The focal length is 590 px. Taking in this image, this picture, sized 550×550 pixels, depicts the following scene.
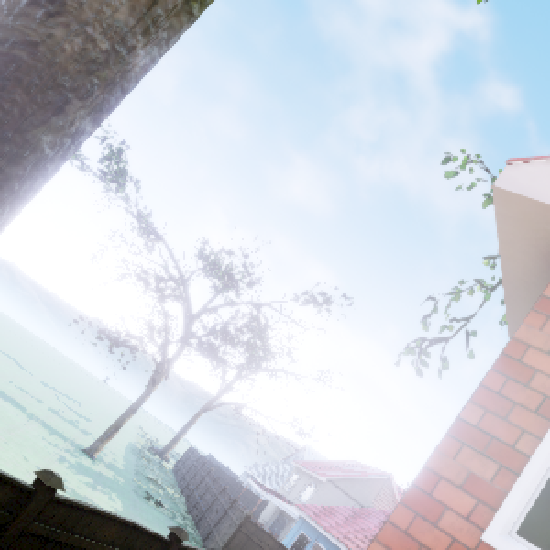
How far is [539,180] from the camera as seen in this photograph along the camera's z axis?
3.78 m

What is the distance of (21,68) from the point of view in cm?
220

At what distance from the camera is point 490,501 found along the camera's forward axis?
296 cm

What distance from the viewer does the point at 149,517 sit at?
24.1 meters

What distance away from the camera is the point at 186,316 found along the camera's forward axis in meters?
32.5

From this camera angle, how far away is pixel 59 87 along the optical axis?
2262 millimetres

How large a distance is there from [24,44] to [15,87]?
14cm

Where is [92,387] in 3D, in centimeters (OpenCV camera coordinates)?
(-2373, 1582, 8276)

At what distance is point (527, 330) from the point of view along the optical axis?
349cm

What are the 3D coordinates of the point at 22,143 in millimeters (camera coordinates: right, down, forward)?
(-814, -410, 2244)

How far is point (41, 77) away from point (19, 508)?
6620mm

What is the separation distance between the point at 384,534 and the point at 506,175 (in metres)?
2.49

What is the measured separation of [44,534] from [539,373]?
6888 millimetres

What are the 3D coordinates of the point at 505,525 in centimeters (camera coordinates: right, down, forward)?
(123, 135, 284)

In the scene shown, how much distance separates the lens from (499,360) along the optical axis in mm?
3447

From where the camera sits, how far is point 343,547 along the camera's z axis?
2372 centimetres
